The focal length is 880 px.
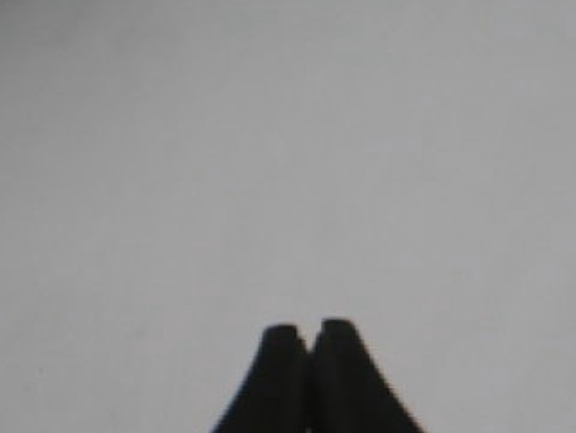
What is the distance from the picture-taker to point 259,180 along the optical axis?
1.612 ft

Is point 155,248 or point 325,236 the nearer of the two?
point 325,236

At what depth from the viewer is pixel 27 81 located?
0.740 meters

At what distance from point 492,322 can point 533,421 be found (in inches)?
1.82

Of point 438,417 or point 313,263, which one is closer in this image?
point 438,417

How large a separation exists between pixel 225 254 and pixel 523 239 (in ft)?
0.537

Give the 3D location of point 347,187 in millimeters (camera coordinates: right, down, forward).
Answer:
(30, -15, 451)

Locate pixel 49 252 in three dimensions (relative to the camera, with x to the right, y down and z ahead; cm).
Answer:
(-15.0, 2.2, 56.3)

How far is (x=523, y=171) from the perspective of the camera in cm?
39.9

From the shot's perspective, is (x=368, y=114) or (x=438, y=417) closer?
(x=438, y=417)

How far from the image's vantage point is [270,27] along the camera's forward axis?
58.3 cm

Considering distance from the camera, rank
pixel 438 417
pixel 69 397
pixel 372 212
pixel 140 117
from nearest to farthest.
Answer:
pixel 438 417 < pixel 372 212 < pixel 69 397 < pixel 140 117

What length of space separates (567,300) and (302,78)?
23.5 centimetres

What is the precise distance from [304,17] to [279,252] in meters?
0.189

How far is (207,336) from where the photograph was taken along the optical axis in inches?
17.47

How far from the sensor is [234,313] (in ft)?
1.451

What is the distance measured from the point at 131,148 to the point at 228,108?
0.077 metres

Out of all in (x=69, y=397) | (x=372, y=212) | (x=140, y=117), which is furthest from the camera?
(x=140, y=117)

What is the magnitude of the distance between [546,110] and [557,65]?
0.028 metres

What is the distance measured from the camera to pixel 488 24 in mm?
466

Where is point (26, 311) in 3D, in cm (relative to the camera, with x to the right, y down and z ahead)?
(-15.6, 5.6, 53.7)

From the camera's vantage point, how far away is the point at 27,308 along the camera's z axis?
1.767 feet

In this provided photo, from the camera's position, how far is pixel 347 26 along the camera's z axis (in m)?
0.535
